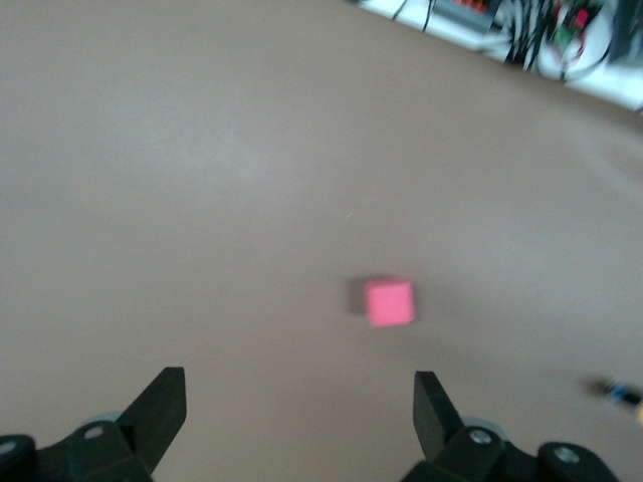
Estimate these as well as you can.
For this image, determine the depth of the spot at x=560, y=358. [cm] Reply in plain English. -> It's about 65.1cm away.
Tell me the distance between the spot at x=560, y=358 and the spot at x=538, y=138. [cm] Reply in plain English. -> I'd say 37.0cm.
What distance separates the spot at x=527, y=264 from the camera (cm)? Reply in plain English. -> About 63.8cm.
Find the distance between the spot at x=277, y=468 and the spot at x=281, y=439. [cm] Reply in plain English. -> Looks like 5.4cm.
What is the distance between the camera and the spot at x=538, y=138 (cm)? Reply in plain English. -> Roughly 62.1cm from the viewpoint.
